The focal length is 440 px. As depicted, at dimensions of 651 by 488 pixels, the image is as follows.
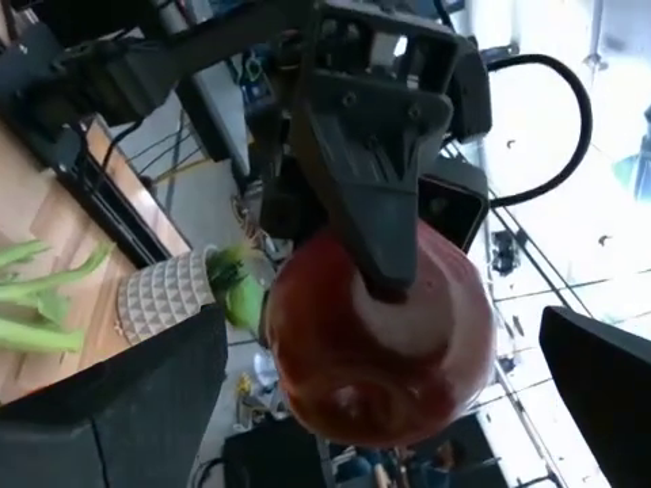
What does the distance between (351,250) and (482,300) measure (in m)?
0.047

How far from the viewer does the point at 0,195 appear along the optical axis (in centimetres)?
45.3

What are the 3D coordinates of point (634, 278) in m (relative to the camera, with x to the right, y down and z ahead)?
(2.438, 0.273, 3.313)

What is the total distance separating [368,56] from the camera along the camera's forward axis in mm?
166

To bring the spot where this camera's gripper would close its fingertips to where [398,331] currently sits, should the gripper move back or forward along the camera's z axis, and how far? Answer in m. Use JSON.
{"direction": "forward", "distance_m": 0.025}

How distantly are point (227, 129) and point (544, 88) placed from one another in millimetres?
3673

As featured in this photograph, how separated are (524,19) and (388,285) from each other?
456.2 centimetres

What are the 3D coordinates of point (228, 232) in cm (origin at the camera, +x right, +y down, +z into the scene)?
(-91.2, -10.9, 423.0)

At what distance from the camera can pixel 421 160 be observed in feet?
0.569

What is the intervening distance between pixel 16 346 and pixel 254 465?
2.310 meters

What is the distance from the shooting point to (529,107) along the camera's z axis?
3.947 m

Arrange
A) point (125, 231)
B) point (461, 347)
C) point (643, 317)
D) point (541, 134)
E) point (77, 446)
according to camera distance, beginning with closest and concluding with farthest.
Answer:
point (77, 446)
point (461, 347)
point (125, 231)
point (643, 317)
point (541, 134)

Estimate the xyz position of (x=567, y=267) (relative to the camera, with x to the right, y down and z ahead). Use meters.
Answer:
(2.264, 0.221, 3.969)

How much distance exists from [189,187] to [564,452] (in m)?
3.870

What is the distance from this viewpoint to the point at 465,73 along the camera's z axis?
24.9 cm

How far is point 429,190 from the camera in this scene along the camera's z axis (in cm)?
23.4

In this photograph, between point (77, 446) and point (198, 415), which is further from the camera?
point (198, 415)

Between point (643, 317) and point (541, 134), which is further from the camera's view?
point (541, 134)

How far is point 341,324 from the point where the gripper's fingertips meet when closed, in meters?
0.030

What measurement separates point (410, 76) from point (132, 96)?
42.1 cm

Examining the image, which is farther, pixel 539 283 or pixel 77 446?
pixel 539 283

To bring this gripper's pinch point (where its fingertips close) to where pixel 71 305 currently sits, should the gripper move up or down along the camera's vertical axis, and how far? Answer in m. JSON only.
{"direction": "down", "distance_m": 0.049}

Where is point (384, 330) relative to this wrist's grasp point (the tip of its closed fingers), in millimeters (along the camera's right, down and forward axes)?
(2, 7, 25)

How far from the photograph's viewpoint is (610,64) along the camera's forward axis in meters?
3.125

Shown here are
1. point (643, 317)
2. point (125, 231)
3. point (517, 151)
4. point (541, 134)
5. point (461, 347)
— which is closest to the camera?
point (461, 347)

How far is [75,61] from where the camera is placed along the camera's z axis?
49.1cm

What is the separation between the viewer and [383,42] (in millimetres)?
163
